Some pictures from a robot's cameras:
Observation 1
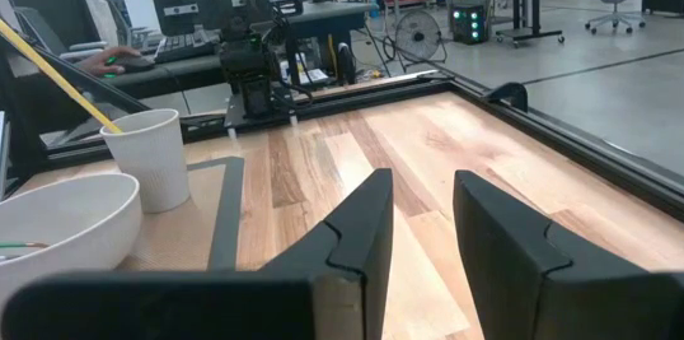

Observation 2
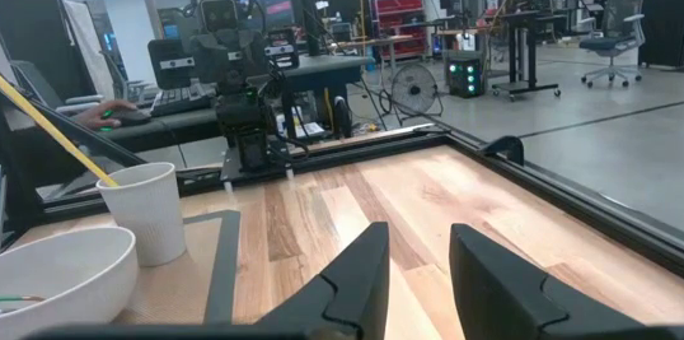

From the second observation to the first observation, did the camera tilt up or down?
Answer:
down
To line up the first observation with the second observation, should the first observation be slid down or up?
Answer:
down
